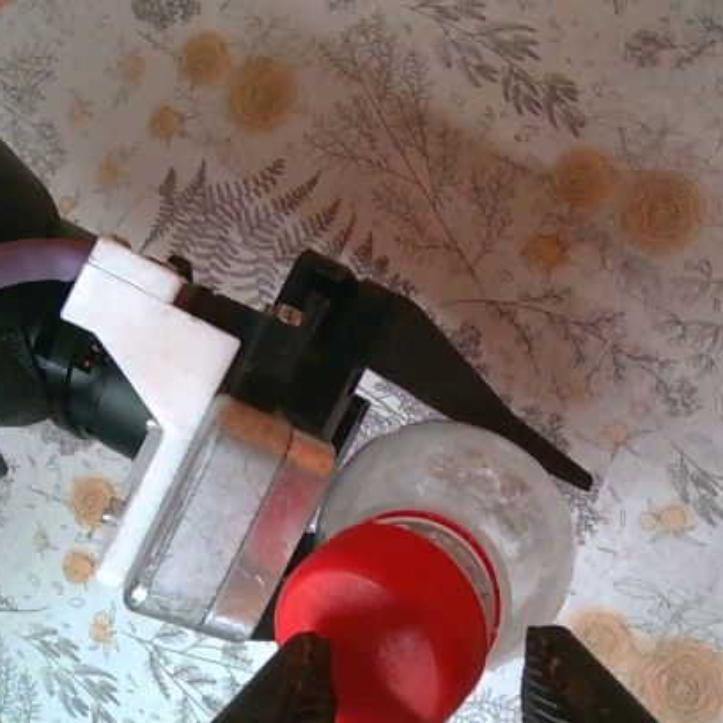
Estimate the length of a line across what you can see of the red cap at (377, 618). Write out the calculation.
Real size ≈ 2.8 cm
Edge pixels: (326, 544), (447, 717)
Size in the image = √((447 - 326)² + (717 - 544)²) = 211 px
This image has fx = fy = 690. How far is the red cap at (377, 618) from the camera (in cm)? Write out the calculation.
Depth = focal length · real size / size in the image = 690 · 2.8 / 211 = 9.2 cm
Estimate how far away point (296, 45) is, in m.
0.359
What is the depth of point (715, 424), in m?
0.315
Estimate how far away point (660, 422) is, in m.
0.320
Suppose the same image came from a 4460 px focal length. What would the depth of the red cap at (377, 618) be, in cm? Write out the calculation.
Depth = focal length · real size / size in the image = 4460 · 2.8 / 211 = 59.2 cm
